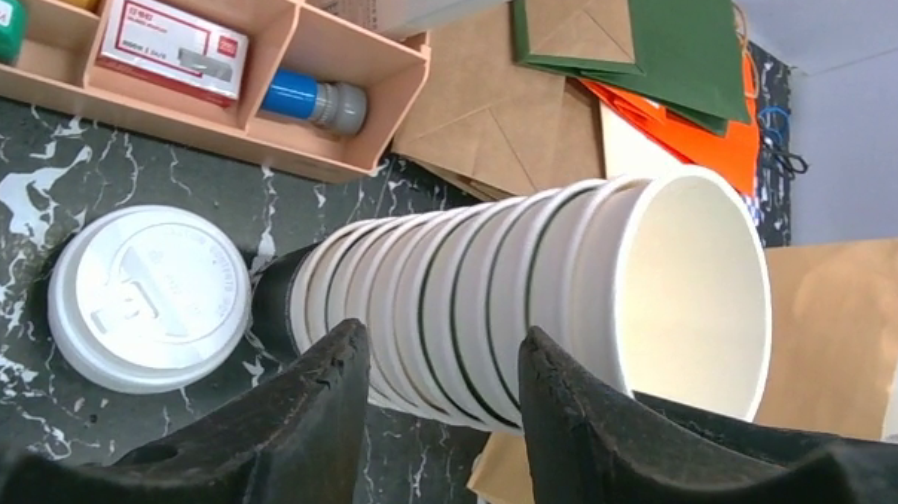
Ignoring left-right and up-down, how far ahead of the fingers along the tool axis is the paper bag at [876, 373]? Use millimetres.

80

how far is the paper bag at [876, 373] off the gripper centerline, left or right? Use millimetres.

right: 220

